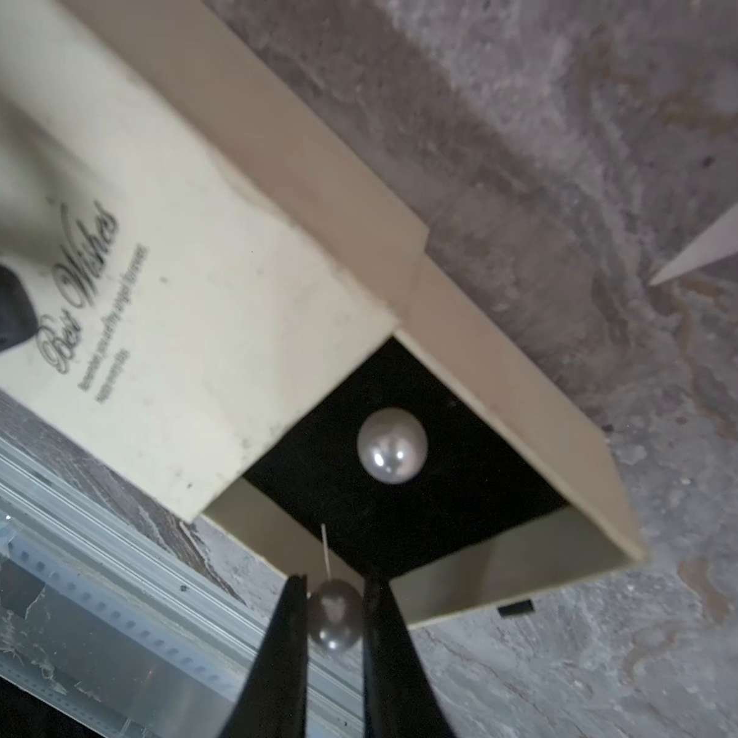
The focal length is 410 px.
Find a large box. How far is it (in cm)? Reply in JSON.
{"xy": [98, 142], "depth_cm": 5.9}
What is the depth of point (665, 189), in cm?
7.0
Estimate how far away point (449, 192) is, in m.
0.080
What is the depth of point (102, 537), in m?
0.212
